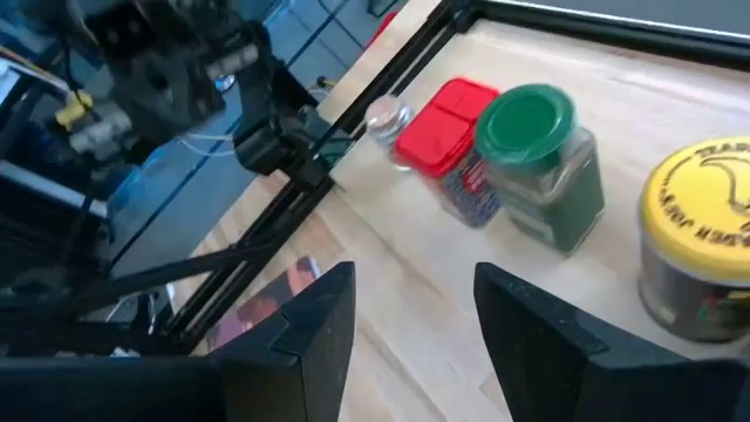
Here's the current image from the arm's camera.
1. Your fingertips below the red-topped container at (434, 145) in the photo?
yes
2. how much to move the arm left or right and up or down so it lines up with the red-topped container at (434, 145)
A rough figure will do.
right 2cm and up 1cm
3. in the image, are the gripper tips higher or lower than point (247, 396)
higher
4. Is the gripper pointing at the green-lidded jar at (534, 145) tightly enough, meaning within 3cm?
no
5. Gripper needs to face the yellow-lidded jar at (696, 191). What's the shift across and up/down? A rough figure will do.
right 9cm and up 2cm
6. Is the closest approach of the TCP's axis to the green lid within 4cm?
no
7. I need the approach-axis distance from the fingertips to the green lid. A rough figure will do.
approximately 9cm
